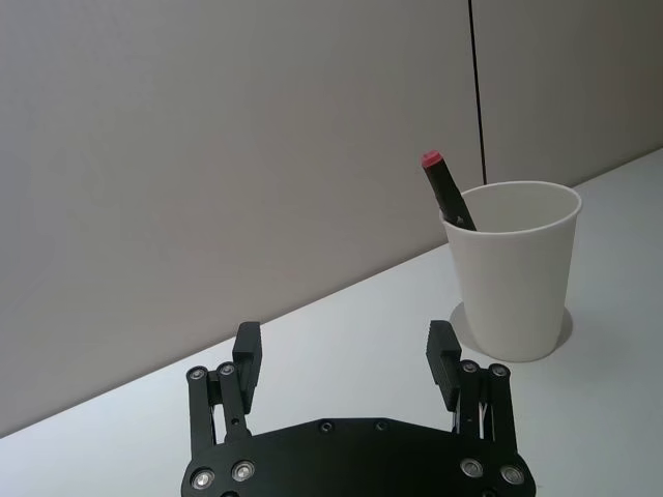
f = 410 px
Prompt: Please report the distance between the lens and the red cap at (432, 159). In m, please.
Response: 0.254 metres.

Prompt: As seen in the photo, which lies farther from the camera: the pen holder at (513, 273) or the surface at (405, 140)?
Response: The surface at (405, 140).

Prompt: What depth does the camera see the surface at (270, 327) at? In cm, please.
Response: 41.5 centimetres.

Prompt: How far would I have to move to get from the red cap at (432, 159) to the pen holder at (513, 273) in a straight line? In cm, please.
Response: 8.7 centimetres.

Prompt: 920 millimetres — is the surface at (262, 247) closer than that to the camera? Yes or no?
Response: Yes.

